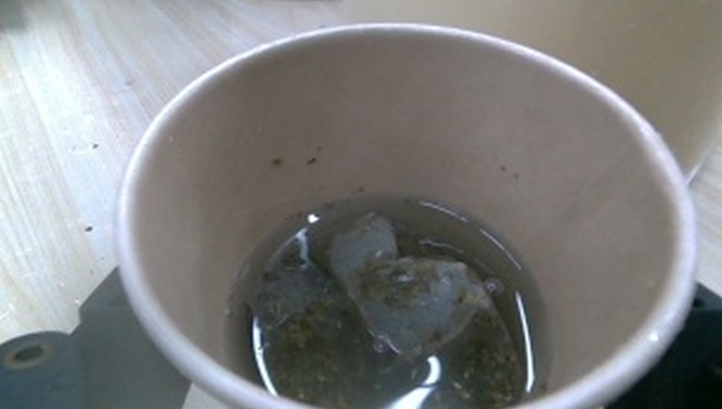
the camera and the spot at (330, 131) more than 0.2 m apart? no
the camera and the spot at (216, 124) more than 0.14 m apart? no
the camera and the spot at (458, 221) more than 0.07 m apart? yes
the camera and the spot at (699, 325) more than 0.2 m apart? no
